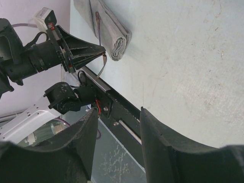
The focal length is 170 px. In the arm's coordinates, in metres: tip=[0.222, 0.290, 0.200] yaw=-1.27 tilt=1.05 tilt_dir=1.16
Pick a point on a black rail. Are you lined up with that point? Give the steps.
Black rail: pixel (125, 110)
Going straight down, the gripper lands at: (213, 81)
Error right in the image: about -0.214 m
Error up in the image: about -0.123 m
Image right, in the arm's axes = (cos(yaw), sin(yaw)) = (cos(-1.27), sin(-1.27)) = (0.296, -0.955)
Image up, in the arm's axes = (-sin(yaw), cos(yaw)) = (0.955, 0.296)
Move = error right * image right + error up * image up = -0.214 * (0.296, -0.955) + (-0.123) * (0.955, 0.296) = (-0.181, 0.168) m
Goal = tip + move = (0.222, 0.290) + (-0.181, 0.168) = (0.041, 0.458) m
Length of the move = sqrt((-0.181)^2 + 0.168^2) = 0.247 m
Lined up (within 0.02 m)? 0.247 >= 0.02, so no
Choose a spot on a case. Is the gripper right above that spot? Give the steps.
Case: pixel (117, 36)
Going straight down, the gripper lands at: (213, 81)
Error right in the image: about -0.193 m
Error up in the image: about 0.072 m
Image right, in the arm's axes = (cos(yaw), sin(yaw)) = (cos(-1.27), sin(-1.27)) = (0.296, -0.955)
Image up, in the arm's axes = (-sin(yaw), cos(yaw)) = (0.955, 0.296)
Move = error right * image right + error up * image up = -0.193 * (0.296, -0.955) + 0.072 * (0.955, 0.296) = (0.012, 0.206) m
Goal = tip + move = (0.222, 0.290) + (0.012, 0.206) = (0.234, 0.496) m
Length of the move = sqrt(0.012^2 + 0.206^2) = 0.206 m
Lined up (within 0.02 m)? 0.206 >= 0.02, so no
